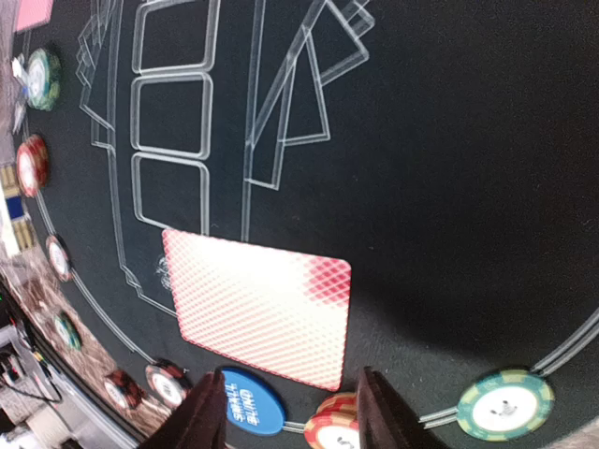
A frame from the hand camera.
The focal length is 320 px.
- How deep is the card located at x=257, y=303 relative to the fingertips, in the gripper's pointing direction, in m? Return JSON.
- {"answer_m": 0.041}
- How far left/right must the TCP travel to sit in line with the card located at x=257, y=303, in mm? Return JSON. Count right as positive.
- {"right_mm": -14}
